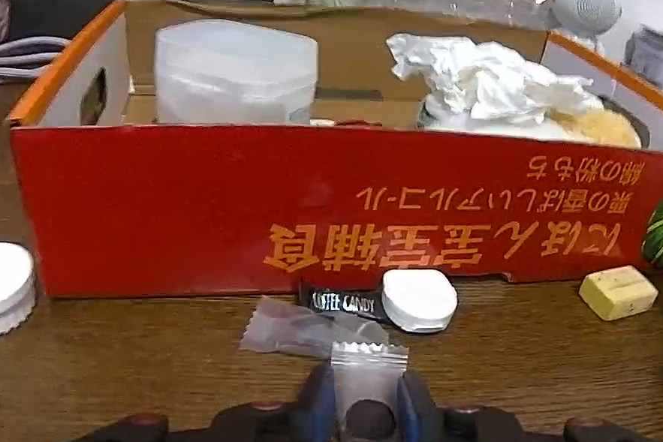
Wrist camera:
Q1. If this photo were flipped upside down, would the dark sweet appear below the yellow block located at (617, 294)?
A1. no

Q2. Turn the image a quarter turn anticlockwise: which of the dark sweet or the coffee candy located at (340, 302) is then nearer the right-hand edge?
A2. the dark sweet

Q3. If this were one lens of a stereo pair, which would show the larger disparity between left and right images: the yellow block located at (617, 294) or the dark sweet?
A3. the dark sweet

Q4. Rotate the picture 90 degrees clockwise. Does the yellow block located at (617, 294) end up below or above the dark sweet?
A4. below

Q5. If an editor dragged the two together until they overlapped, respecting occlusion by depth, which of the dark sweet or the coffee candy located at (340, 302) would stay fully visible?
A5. the dark sweet

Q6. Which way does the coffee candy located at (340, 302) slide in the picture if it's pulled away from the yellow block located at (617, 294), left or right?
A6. left

